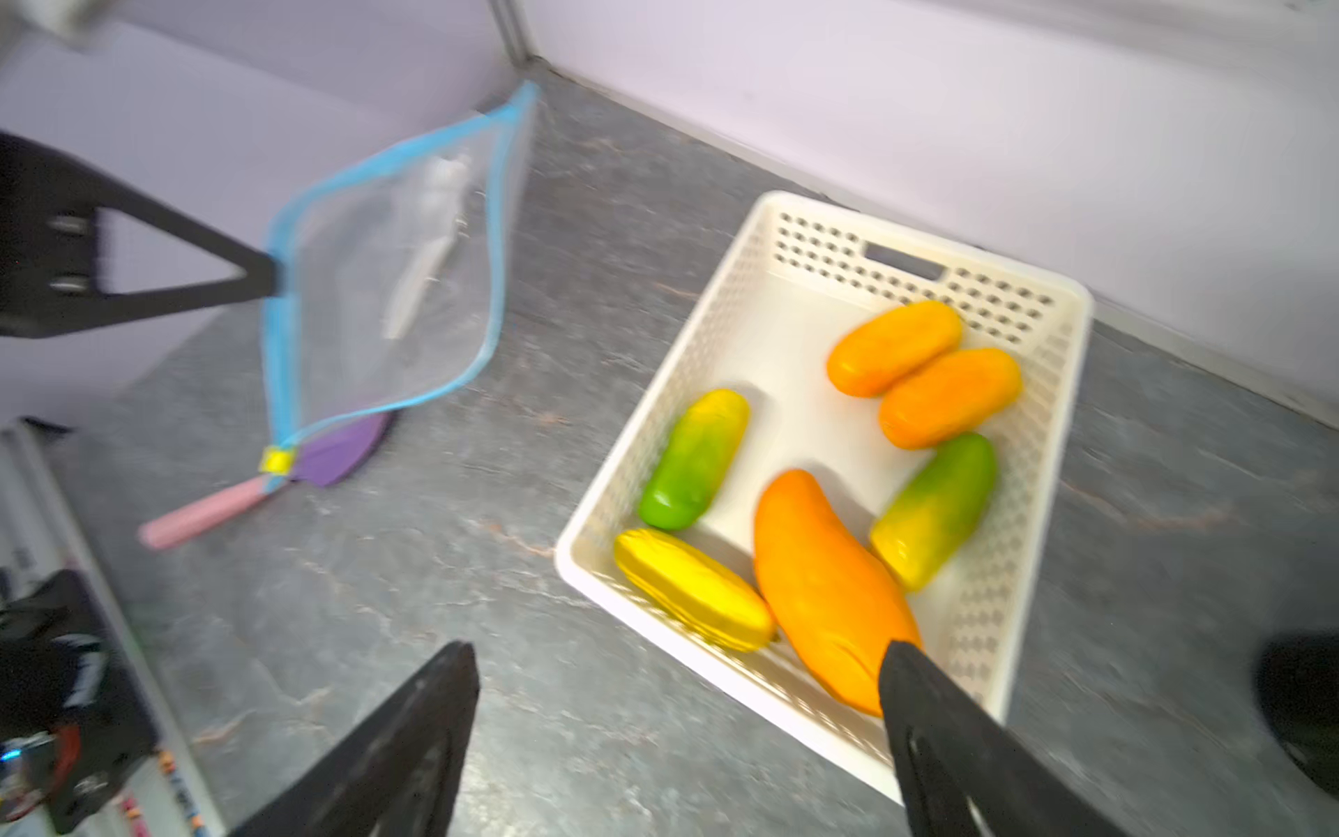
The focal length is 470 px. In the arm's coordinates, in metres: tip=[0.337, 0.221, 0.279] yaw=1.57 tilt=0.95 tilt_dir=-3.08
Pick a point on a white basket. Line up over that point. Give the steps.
White basket: pixel (911, 252)
Going straight down, the gripper lands at: (707, 673)
Error right in the image ≈ 0.173 m
Error up in the image ≈ 0.280 m
Image right, in the arm's axes = (cos(yaw), sin(yaw)) = (cos(1.57), sin(1.57)) = (0.001, 1.000)
Image up, in the arm's axes = (-sin(yaw), cos(yaw)) = (-1.000, 0.001)
Move = error right · image right + error up · image up = 0.173 · (0.001, 1.000) + 0.280 · (-1.000, 0.001) = (-0.280, 0.173) m
Target = tip + move = (0.337, 0.221) + (-0.280, 0.173) = (0.057, 0.394) m
Length of the move = √((-0.280)² + 0.173²) = 0.329 m
Lined up before the move (within 0.02 m)? 0.329 ≥ 0.02, so no
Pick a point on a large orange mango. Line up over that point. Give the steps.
Large orange mango: pixel (817, 580)
Going straight down, the gripper lands at: (707, 673)
Error right in the image ≈ 0.071 m
Error up in the image ≈ 0.048 m
Image right, in the arm's axes = (cos(yaw), sin(yaw)) = (cos(1.57), sin(1.57)) = (0.001, 1.000)
Image up, in the arm's axes = (-sin(yaw), cos(yaw)) = (-1.000, 0.001)
Move = error right · image right + error up · image up = 0.071 · (0.001, 1.000) + 0.048 · (-1.000, 0.001) = (-0.048, 0.071) m
Target = tip + move = (0.337, 0.221) + (-0.048, 0.071) = (0.289, 0.292) m
Length of the move = √((-0.048)² + 0.071²) = 0.086 m
Lined up before the move (within 0.02 m)? 0.086 ≥ 0.02, so no
